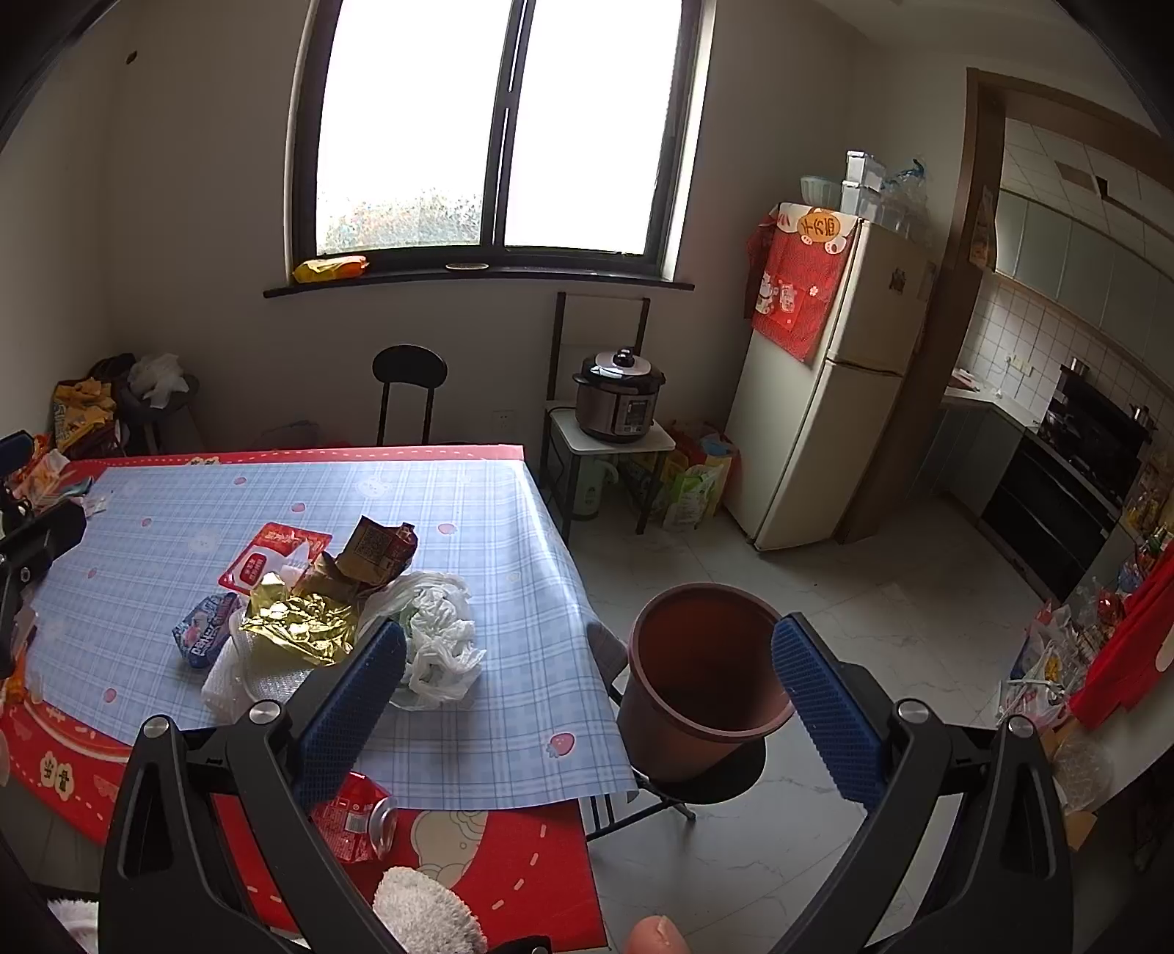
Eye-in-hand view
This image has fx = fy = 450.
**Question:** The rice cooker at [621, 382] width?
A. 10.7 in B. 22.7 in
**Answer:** A.

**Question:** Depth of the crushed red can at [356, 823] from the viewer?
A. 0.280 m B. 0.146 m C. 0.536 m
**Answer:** A.

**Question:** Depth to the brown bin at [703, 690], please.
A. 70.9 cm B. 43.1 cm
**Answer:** A.

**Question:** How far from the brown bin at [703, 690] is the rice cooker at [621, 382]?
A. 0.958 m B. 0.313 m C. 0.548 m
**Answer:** A.

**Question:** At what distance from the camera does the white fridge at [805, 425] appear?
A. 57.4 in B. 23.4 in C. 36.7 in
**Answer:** A.

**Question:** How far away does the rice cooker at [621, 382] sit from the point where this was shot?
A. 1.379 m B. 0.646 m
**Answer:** A.

